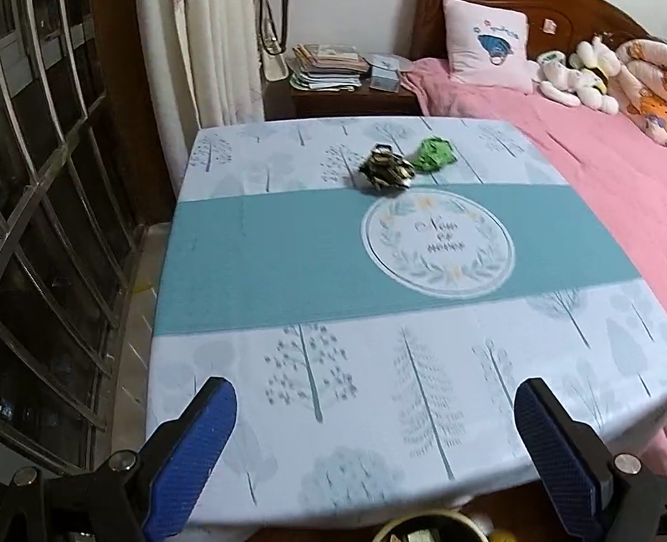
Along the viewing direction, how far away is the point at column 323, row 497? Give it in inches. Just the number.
10.7

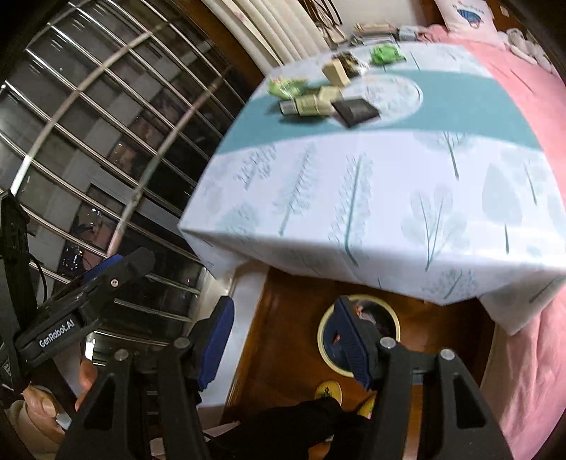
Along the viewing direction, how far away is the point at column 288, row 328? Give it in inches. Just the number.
34.5

